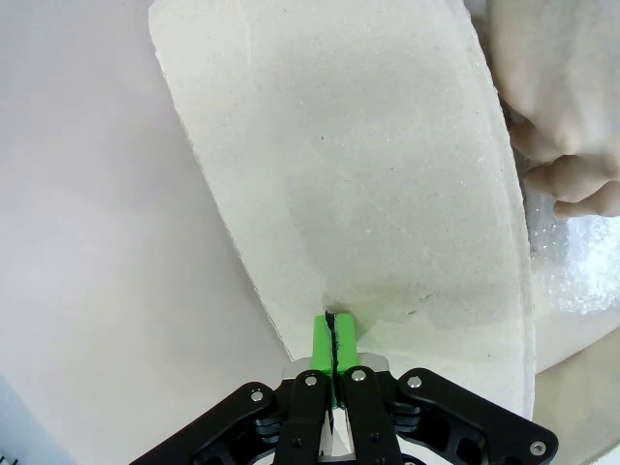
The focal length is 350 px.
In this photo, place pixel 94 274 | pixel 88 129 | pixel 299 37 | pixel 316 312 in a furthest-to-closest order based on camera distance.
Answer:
pixel 94 274
pixel 88 129
pixel 316 312
pixel 299 37

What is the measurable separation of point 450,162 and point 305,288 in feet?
0.259

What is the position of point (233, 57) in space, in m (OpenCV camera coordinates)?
(-0.028, -0.067, 0.118)

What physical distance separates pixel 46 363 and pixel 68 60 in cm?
27.4

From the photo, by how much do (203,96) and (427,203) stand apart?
9.5cm

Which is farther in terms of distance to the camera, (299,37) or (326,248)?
(326,248)

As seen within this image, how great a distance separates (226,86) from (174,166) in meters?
0.088

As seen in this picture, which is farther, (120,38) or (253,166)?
(120,38)

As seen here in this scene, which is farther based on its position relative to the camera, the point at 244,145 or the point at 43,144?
the point at 43,144

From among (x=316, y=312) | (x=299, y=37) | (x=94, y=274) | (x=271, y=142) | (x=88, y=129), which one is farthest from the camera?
(x=94, y=274)

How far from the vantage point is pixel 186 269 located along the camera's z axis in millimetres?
218

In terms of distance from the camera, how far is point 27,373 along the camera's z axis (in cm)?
26.6

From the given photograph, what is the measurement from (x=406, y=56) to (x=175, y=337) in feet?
0.749

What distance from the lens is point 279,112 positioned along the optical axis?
0.122m

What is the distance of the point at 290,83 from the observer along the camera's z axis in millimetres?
116

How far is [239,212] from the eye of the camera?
145mm

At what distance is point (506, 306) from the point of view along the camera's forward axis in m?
0.120

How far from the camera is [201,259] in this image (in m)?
0.215

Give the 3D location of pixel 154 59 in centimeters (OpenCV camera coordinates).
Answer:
(-9.1, -10.5, 17.6)

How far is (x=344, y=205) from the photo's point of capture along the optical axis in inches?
5.04

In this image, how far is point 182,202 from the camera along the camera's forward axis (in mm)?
204

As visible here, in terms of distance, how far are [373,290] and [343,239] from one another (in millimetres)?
24

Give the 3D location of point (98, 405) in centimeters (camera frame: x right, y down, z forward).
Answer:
(-20.4, 16.4, 26.9)
